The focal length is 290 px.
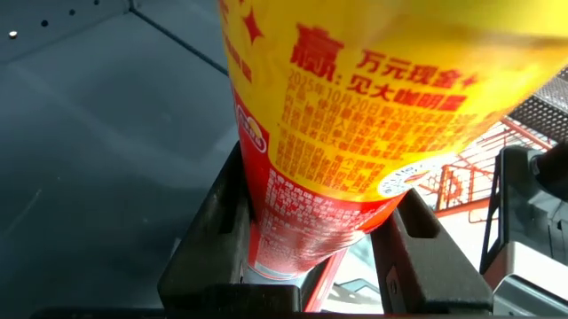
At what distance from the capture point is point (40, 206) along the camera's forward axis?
0.177m

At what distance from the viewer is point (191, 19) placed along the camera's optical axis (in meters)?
0.300

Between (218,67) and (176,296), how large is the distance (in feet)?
0.822

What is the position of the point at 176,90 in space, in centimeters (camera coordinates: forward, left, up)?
(25.1, 9.0, 6.1)

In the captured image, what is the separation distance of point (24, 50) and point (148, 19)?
4.05 inches

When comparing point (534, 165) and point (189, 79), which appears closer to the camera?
point (189, 79)

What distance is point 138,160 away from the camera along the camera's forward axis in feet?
0.687

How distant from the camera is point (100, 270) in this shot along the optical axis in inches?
6.73

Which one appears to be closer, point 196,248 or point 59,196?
point 196,248

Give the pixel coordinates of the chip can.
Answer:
(356, 133)

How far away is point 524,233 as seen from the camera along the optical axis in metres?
0.494

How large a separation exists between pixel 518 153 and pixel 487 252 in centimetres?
27.6

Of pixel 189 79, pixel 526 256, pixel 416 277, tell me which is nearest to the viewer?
pixel 416 277

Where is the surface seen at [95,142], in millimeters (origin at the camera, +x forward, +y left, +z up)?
(207, 131, 14)

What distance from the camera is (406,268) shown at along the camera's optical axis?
71 mm

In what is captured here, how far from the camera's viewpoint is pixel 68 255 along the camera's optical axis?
6.67 inches

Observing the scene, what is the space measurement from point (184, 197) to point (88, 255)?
0.212 ft

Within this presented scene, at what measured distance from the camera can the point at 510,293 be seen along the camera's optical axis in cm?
44.0
